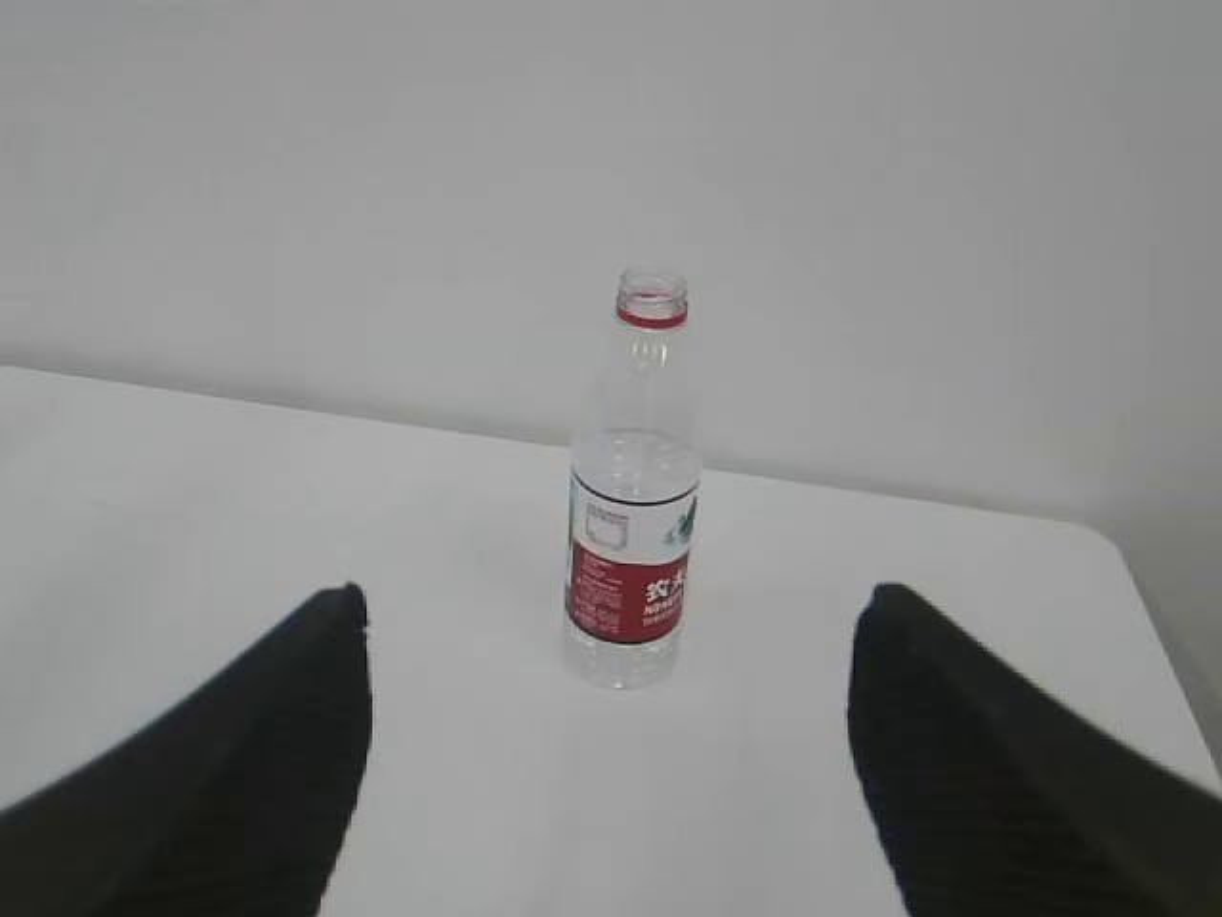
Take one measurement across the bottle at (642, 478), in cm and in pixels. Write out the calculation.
True size: about 5.8 cm
Endpoints: (572, 476), (698, 481)
Apparent size = sqrt((698 - 572)^2 + (481 - 476)^2) = 126 px
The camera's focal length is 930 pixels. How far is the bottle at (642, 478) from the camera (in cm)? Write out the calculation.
Depth = focal length * true size / apparent size = 930 * 5.8 / 126 = 42.8 cm
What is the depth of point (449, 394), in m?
0.708
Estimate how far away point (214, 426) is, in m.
0.677
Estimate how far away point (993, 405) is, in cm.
63.5
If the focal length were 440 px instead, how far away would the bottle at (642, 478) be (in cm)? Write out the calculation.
Depth = focal length * true size / apparent size = 440 * 5.8 / 126 = 20.3 cm
